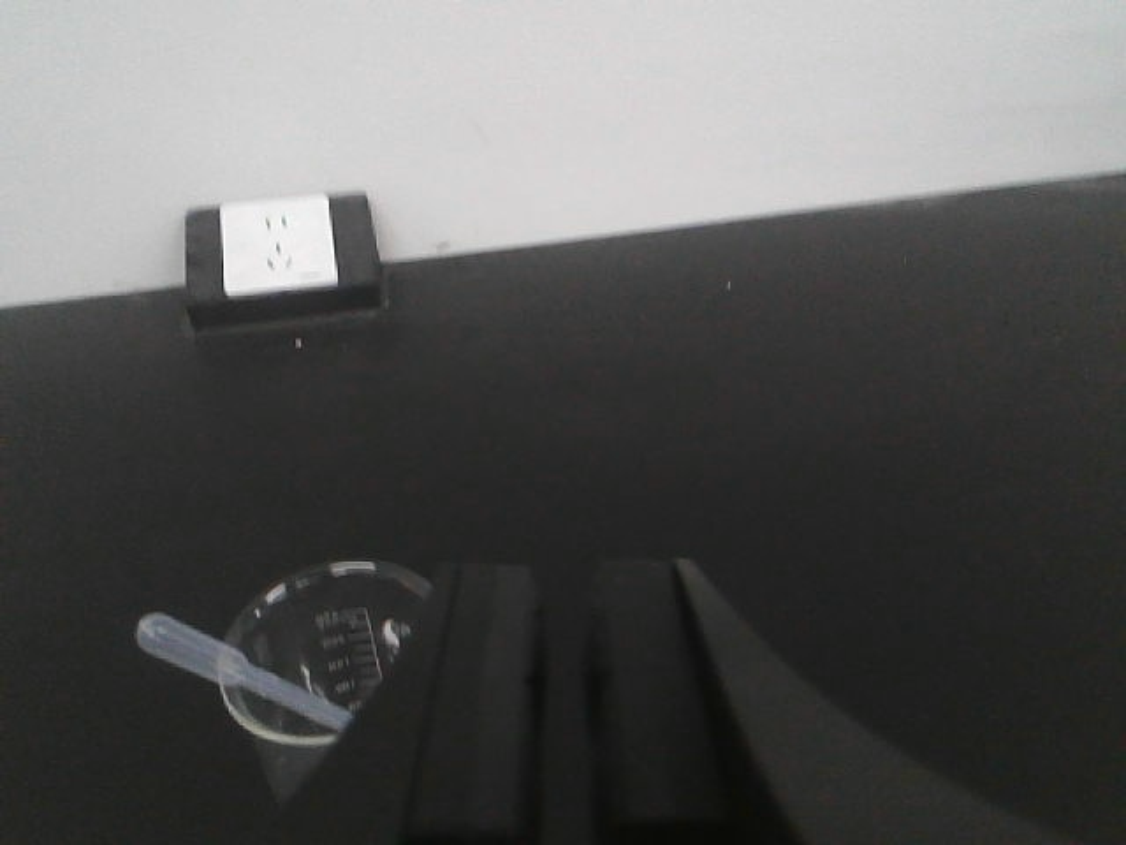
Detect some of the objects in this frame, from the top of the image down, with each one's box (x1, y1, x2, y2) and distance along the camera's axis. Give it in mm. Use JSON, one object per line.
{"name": "black box", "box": [185, 194, 387, 331], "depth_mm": 678}
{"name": "clear plastic beaker", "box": [220, 562, 431, 803], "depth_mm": 330}

